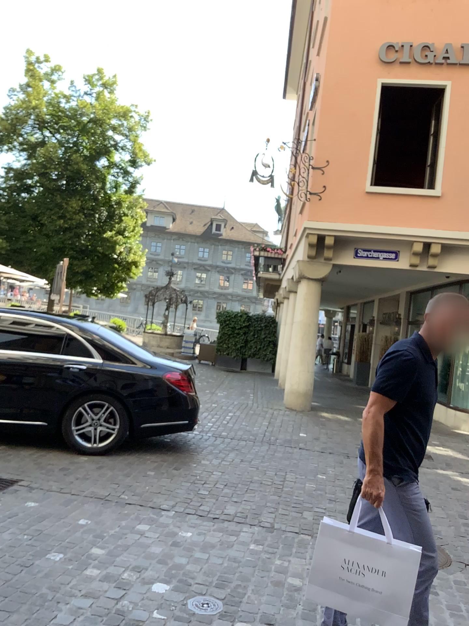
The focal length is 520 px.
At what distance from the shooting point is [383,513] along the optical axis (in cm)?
230

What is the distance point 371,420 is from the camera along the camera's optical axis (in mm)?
2332

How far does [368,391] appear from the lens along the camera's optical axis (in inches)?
92.5

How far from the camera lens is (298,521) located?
13.9 ft

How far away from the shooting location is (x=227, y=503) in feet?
14.9

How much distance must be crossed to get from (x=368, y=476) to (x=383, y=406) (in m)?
0.32

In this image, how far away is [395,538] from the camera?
2.29m

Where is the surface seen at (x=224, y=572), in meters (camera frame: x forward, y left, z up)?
(3.25, 0.07, -1.62)

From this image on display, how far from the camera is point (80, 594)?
9.16 feet

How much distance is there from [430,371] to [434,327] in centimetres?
22

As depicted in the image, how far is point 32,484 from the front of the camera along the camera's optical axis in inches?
179

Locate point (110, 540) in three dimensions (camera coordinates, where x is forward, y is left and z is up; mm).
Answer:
(3537, 847, -1545)

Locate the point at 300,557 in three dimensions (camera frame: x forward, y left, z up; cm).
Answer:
(357, -44, -167)

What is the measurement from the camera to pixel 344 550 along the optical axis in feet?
7.23
